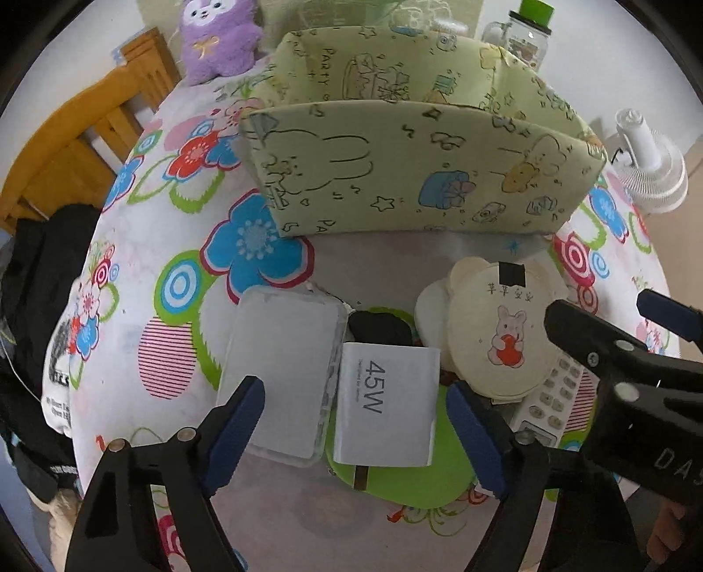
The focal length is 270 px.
If I'm looking through this camera, how far away is the spot at (497, 153)? In mm, please.
Answer:
approx. 99 mm
Need depth of the spot at (493, 367) from the camera. In mm, please.
Answer:
approx. 122 mm
Let me know the depth of the spot at (168, 408). In mm, please.
Answer:
approx. 141 mm
Work out how far the spot at (403, 160) is from the camera's viewpoint. In mm, please.
Answer:
approx. 108 mm
Is the separation between the spot at (249, 133) and the camera under 200 mm? (yes/no)
Answer:
yes
In the actual world, the spot at (168, 408) is how far from the spot at (444, 411)? In mm, please.
Answer:
approx. 176 mm
